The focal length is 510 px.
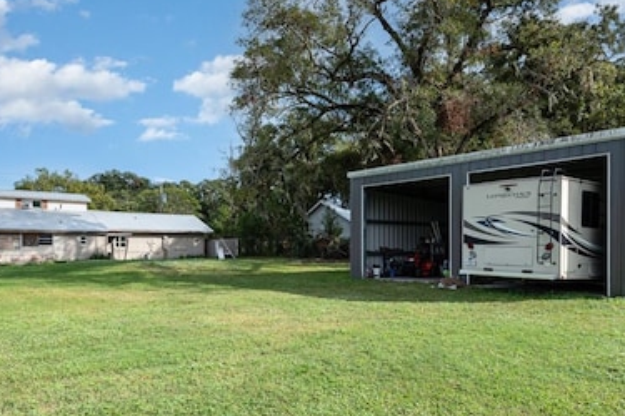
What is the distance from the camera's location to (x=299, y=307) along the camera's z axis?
338 inches

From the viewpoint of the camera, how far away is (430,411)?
11.7 feet

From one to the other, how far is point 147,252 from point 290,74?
2078 cm

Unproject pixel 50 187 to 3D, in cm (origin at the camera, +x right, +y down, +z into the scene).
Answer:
(-2762, -212, 5275)

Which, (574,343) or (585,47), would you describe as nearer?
(574,343)

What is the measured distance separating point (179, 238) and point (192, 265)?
1448 centimetres

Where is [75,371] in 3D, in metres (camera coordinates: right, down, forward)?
(-2.20, 1.53, 4.52)

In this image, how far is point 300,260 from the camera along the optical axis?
26.3 m

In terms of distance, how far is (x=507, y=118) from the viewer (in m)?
18.1

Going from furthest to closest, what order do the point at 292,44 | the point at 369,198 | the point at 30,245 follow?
1. the point at 30,245
2. the point at 292,44
3. the point at 369,198

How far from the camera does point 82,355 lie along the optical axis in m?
5.15

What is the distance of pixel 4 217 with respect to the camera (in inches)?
1124

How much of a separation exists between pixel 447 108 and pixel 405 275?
6.10 metres

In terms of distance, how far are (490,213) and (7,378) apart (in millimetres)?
9051

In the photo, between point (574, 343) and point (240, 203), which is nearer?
point (574, 343)

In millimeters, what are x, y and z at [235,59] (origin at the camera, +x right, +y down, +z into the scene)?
(-2789, -5271, 18730)

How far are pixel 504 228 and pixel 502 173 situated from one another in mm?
2842

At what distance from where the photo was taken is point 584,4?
20.1 metres

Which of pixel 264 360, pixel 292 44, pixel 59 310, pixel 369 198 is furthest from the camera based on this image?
pixel 292 44

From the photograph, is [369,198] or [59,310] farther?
[369,198]

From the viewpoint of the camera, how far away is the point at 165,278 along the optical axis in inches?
596

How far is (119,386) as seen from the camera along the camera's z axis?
4.08 metres

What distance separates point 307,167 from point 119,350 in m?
15.5
